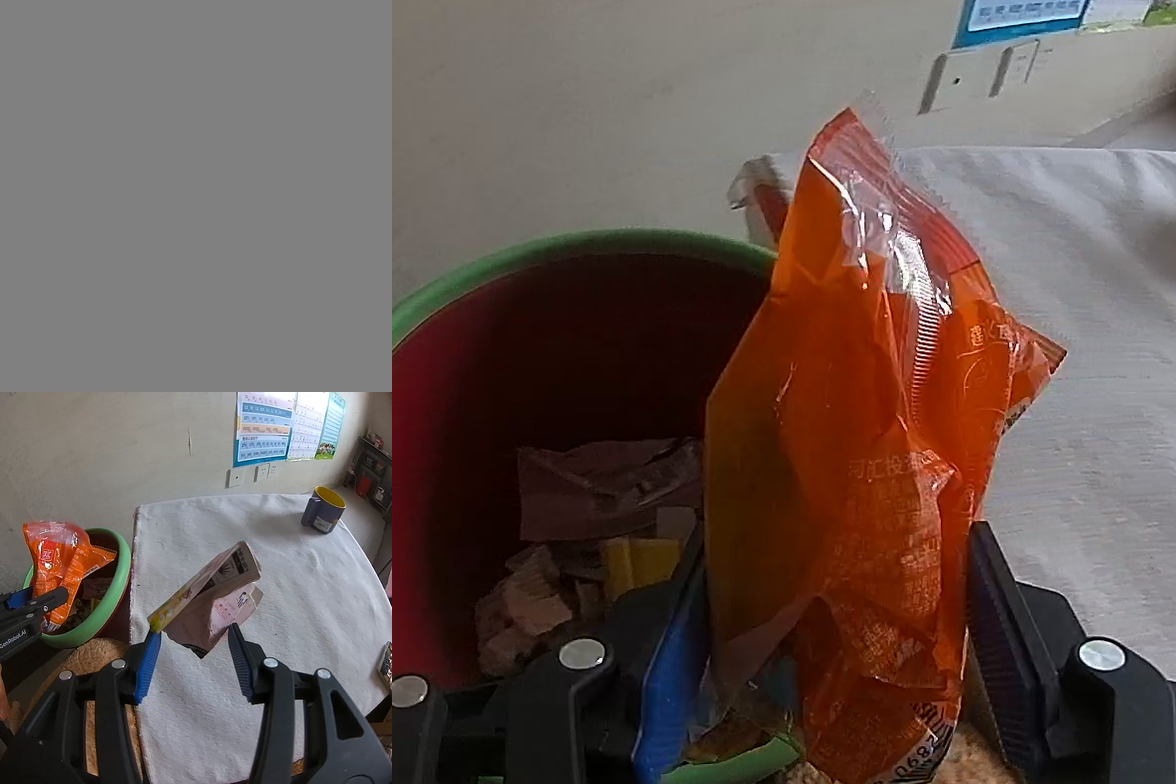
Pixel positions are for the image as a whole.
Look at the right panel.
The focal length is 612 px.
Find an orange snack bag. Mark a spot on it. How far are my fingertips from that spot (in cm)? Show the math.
Where the fingertips would meet: pixel (841, 548), depth: about 13.1 cm
Orange snack bag: pixel (871, 437), depth: about 9.3 cm
Forward = object depth - fingertip depth = 9.3 - 13.1 = -3.8 cm
Right of the fingertips: about 0.5 cm
Down from the fingertips: about -2.8 cm
Distance = sqrt(forward^2 + right^2 + down^2) = sqrt((-3.8)^2 + 0.5^2 + (-2.8)^2) = 4.7 cm
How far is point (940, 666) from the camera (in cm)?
9.2
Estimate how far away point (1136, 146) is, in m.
1.465
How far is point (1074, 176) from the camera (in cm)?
41.7
